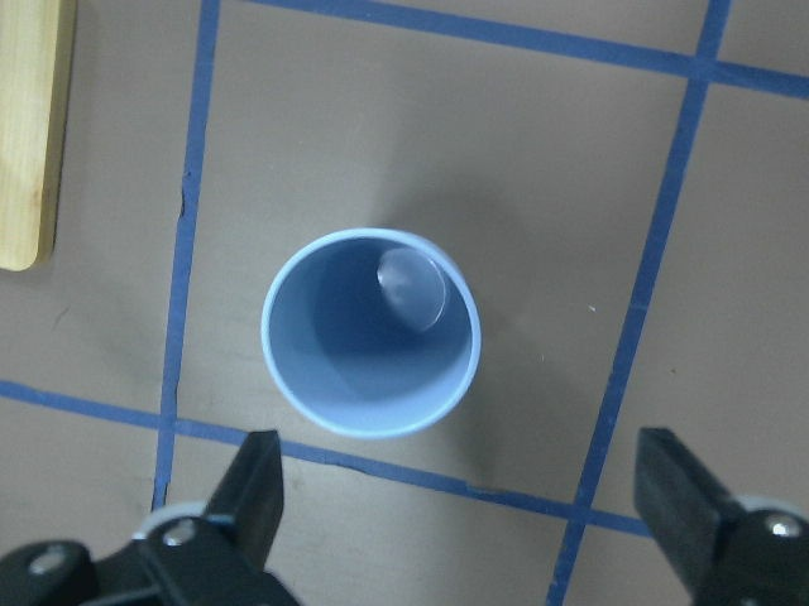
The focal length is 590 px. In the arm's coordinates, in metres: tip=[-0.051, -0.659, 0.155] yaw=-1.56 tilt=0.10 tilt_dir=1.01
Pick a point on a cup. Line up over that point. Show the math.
Cup: at (372, 322)
Spot straight below the gripper: (462, 387)
Gap right in the picture ≈ -0.049 m
Gap up in the picture ≈ 0.006 m
Picture right, in the arm's axes = (cos(yaw), sin(yaw)) = (cos(-1.56), sin(-1.56)) = (0.011, -1.000)
Picture up, in the arm's axes = (-sin(yaw), cos(yaw)) = (1.000, 0.011)
Move = gap right × picture right + gap up × picture up = -0.049 × (0.011, -1.000) + 0.006 × (1.000, 0.011) = (0.005, 0.049) m
New position = tip + move = (-0.051, -0.659) + (0.005, 0.049) = (-0.046, -0.610) m
Distance to move = √(0.005² + 0.049²) = 0.049 m
Lined up already (within 0.02 m)? 0.049 ≥ 0.02, so no
